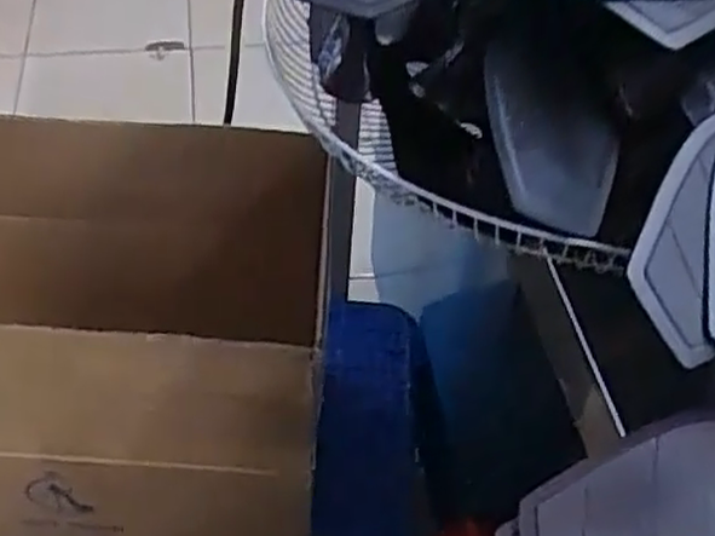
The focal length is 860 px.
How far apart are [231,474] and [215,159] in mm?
304

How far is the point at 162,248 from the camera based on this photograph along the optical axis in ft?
3.010

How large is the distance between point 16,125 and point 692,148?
618 mm

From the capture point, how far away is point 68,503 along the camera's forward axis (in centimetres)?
75.2

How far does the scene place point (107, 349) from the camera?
624 millimetres

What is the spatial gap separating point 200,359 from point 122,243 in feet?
1.059

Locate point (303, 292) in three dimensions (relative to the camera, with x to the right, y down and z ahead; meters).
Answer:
(-0.064, 0.028, 0.968)

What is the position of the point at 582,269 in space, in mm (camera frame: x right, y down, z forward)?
(116, 1, 462)

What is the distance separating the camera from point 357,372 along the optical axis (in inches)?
41.84

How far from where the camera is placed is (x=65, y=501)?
0.751 metres

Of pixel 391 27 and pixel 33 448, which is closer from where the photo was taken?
pixel 391 27

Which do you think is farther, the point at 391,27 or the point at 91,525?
the point at 91,525

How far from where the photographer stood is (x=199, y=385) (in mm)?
649

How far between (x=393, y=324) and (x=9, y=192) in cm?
49.8

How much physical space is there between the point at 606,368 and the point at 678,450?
0.137 meters

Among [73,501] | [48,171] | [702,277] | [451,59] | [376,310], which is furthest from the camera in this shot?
[376,310]

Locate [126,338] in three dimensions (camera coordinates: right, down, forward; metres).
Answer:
(-0.170, 0.052, 0.616)

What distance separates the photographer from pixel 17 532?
0.789m

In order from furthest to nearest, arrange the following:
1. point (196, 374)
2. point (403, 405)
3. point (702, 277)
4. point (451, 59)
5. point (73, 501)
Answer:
point (403, 405) → point (73, 501) → point (196, 374) → point (451, 59) → point (702, 277)

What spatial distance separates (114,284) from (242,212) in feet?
0.616

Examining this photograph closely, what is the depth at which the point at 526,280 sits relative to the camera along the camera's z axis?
83.6cm

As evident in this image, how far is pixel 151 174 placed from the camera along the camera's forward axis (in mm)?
840

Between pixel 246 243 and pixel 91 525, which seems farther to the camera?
pixel 246 243
